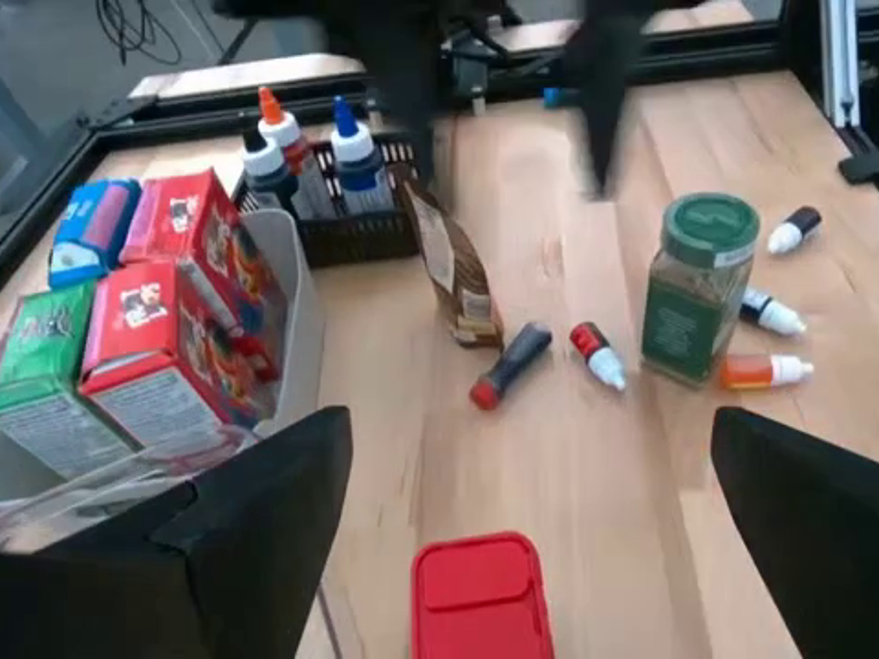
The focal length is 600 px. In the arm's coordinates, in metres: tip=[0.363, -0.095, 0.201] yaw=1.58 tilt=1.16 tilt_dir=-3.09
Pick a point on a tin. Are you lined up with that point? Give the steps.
Tin: pixel (478, 590)
Where the gripper would land if lowered straight down: below the image
Gap right in the image ~ -0.025 m
Gap up in the image ~ 0.025 m
Image right, in the arm's axes = (cos(yaw), sin(yaw)) = (cos(1.58), sin(1.58)) = (-0.009, 1.000)
Image up, in the arm's axes = (-sin(yaw), cos(yaw)) = (-1.000, -0.009)
Move = gap right * image right + gap up * image up = -0.025 * (-0.009, 1.000) + 0.025 * (-1.000, -0.009) = (-0.025, -0.025) m
Target = tip + move = (0.363, -0.095) + (-0.025, -0.025) = (0.338, -0.120) m
Distance to move = sqrt((-0.025)**2 + (-0.025)**2) = 0.035 m
Lined up (within 0.02 m)? 0.035 >= 0.02, so no
